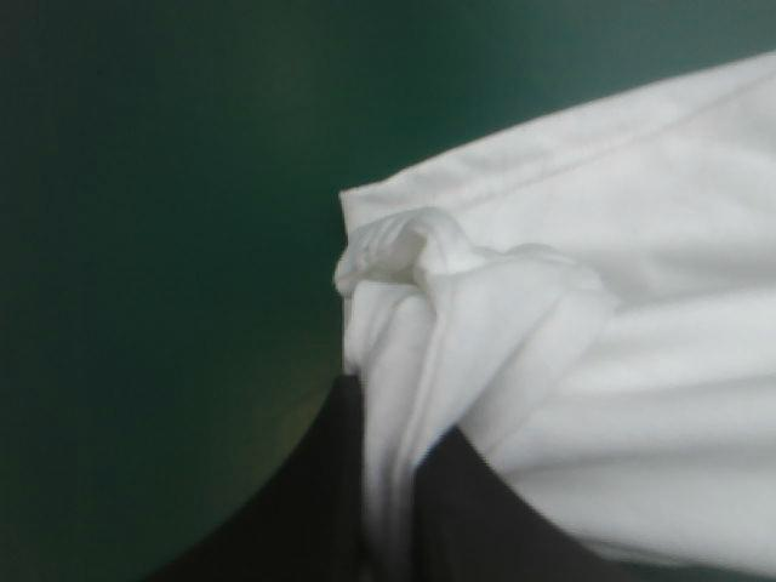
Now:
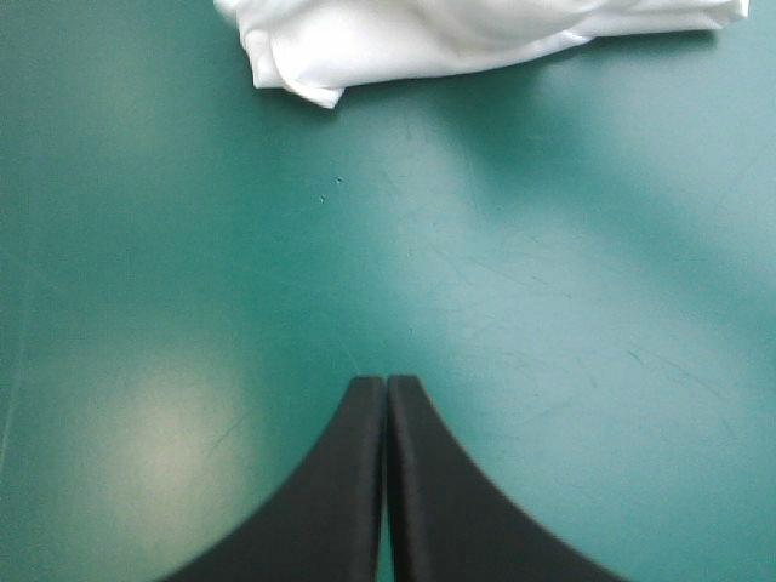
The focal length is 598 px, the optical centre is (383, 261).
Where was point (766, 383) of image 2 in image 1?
out of view
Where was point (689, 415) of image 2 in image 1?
out of view
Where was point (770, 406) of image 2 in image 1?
out of view
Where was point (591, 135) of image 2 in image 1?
out of view
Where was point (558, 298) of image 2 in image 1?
out of view
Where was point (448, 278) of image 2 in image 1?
out of view
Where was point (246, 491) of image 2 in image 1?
out of view
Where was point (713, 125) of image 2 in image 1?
out of view
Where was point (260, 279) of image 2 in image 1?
out of view
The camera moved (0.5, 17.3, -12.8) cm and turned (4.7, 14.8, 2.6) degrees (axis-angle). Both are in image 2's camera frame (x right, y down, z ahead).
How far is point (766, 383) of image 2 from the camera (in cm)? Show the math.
In image 1: out of view, so can't triangulate
Depth by eye ≈ 28.4 cm
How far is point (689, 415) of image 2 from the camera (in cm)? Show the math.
In image 1: out of view, so can't triangulate
Depth by eye ≈ 28.5 cm
